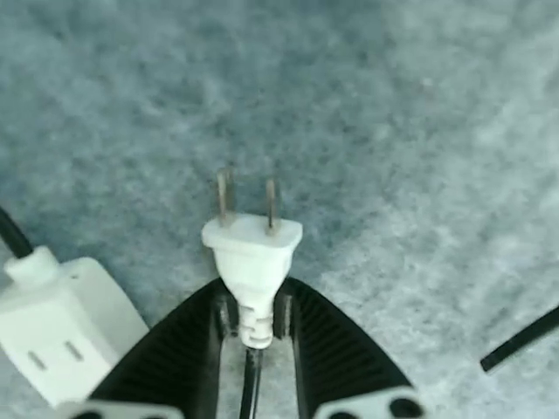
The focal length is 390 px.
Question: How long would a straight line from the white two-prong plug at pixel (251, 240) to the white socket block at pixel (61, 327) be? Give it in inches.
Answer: 2.2

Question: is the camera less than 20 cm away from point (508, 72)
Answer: yes

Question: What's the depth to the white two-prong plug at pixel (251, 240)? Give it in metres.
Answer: 0.094

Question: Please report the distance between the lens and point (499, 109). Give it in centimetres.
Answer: 9.0

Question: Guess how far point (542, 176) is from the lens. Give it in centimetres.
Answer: 9.7

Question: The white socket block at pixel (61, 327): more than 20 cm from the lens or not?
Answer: no

